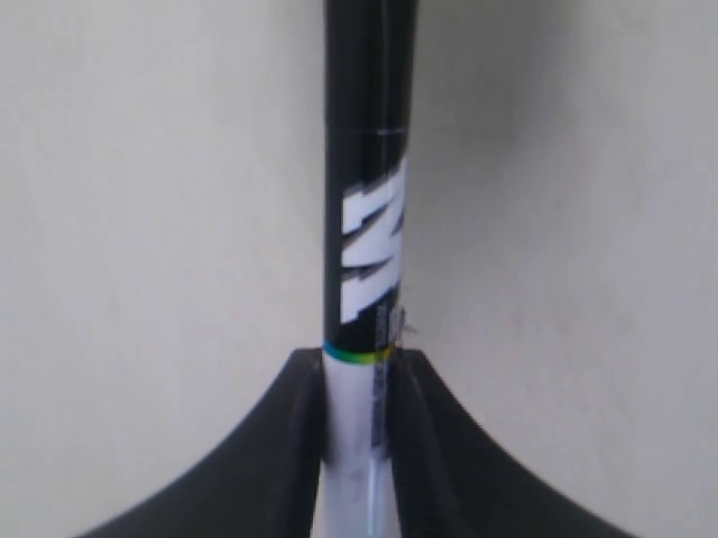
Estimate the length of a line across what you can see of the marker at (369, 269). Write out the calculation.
True span ≈ 1.3 cm
Edge pixels: (324, 269), (401, 269)
Apparent span = 401 − 324 = 77 px
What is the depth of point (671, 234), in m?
0.125
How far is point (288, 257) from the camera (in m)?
0.144
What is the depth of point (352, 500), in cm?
10.6
